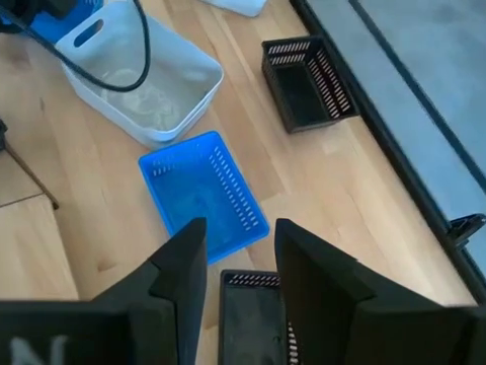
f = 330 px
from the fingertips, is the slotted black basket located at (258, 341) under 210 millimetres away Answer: No
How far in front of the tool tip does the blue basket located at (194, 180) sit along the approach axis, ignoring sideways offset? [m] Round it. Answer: About 0.34 metres along the axis.
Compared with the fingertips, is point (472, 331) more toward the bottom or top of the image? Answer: Point (472, 331) is nearer the bottom of the image than the fingertips.
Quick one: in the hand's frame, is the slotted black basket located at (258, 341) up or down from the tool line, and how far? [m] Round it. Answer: The TCP, moving up or down in the gripper frame to center on the slotted black basket located at (258, 341), needs to go 0.27 metres down.
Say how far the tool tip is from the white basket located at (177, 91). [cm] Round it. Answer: Around 43 centimetres to the white basket located at (177, 91).
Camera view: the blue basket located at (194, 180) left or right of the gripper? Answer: Confirmed: left.
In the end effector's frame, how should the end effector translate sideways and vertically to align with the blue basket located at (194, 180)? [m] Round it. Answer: To line the gripper up with the blue basket located at (194, 180) in its own frame, it should move 0.03 metres left and 0.11 metres down.
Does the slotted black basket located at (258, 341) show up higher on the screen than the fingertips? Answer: No.
